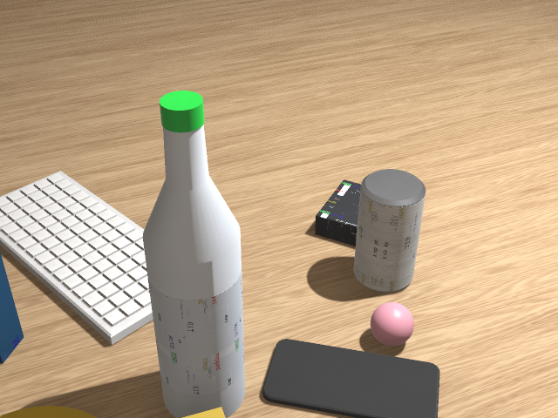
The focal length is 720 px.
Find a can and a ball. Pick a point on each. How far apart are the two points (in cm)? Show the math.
Can: at (388, 229), depth ≈ 73.4 cm
Ball: at (391, 324), depth ≈ 69.7 cm
Difference across the image ≈ 9.0 cm
Depth difference = 73.4 − 69.7 = 3.7 cm
Straight-line distance = √(difference across the image² + depth difference²) = √(9.0² + 3.7²) = 9.7 cm
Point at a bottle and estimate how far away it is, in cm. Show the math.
Location: (194, 272)
Edge pixels: (144, 256), (240, 252)
Span in pixels = √((240 − 144)² + (256 − 252)²) = 96 px
Real span ≈ 7.4 cm
Depth = focal length × real span / span in pixels = 720 × 7.4 / 96 = 55.5 cm
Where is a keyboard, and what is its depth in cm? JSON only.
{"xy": [79, 252], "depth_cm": 81.2}
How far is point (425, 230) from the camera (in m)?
0.88
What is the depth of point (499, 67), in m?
1.26
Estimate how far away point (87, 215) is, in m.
0.87
